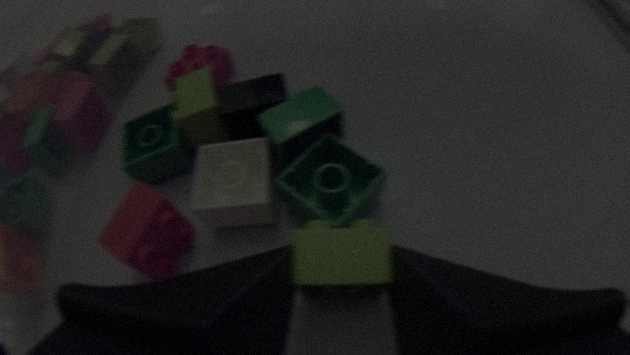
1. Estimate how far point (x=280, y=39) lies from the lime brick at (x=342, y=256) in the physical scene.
~16.8 centimeters
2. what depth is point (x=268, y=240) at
Somewhere near 13.9 centimeters.
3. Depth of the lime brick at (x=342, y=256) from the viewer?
10.3 centimeters from the camera.
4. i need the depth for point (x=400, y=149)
It's roughly 15.8 centimeters from the lens.
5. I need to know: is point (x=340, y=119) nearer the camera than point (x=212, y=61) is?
yes
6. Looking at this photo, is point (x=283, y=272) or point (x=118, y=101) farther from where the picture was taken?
I'd go with point (x=118, y=101).
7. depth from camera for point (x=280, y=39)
The depth is 21.4 centimeters.
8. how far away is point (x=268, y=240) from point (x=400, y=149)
I get 7.7 centimeters.
